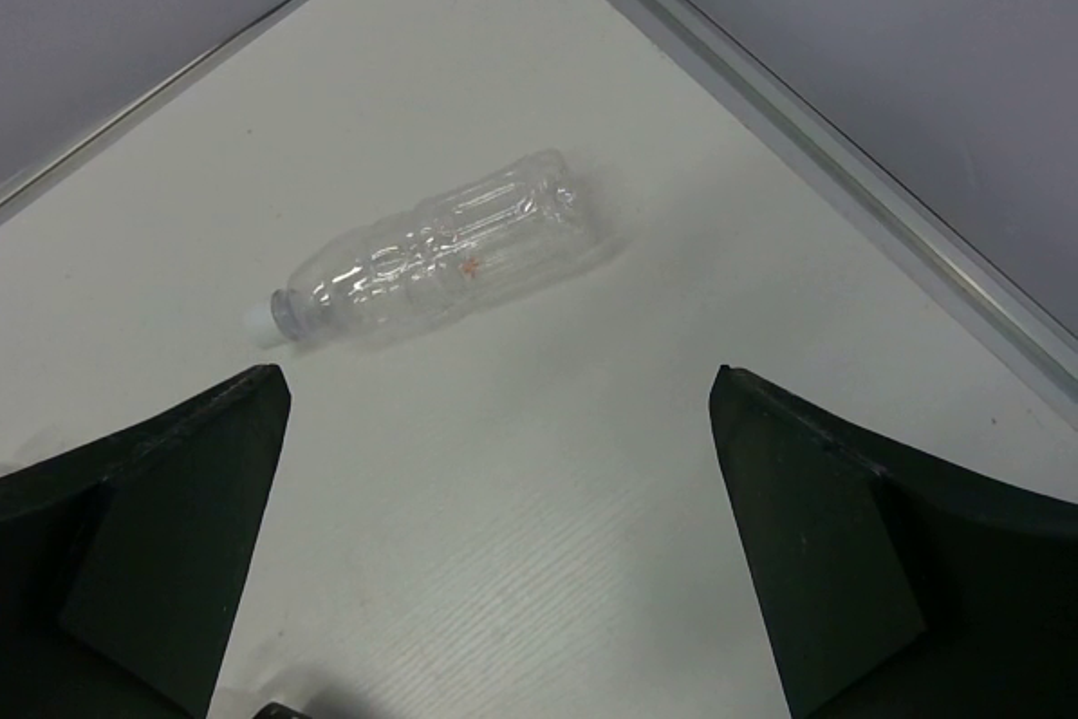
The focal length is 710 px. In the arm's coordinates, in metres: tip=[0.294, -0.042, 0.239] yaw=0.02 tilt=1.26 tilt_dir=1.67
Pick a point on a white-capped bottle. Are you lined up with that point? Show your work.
White-capped bottle: pixel (510, 232)
Where the gripper would land if lowered straight down: (626, 499)
Offset right in the picture ≈ -0.060 m
Offset up in the picture ≈ 0.161 m
Picture right, in the arm's axes = (cos(yaw), sin(yaw)) = (cos(0.02), sin(0.02)) = (1.000, 0.020)
Picture up, in the arm's axes = (-sin(yaw), cos(yaw)) = (-0.020, 1.000)
Move = offset right × picture right + offset up × picture up = -0.060 × (1.000, 0.020) + 0.161 × (-0.020, 1.000) = (-0.063, 0.160) m
Target = tip + move = (0.294, -0.042) + (-0.063, 0.160) = (0.231, 0.118) m
Distance to move = √((-0.063)² + 0.160²) = 0.172 m
Lined up (within 0.02 m)? 0.172 ≥ 0.02, so no
